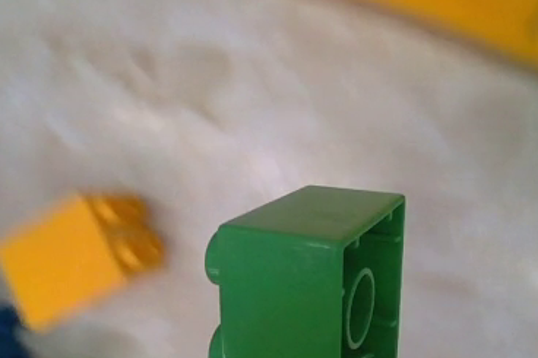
(1) Longest side of the yellow lego at <81, 252> — how long? Answer in a sentence.
Solution: The length of the yellow lego at <81, 252> is about 5.0 centimeters.
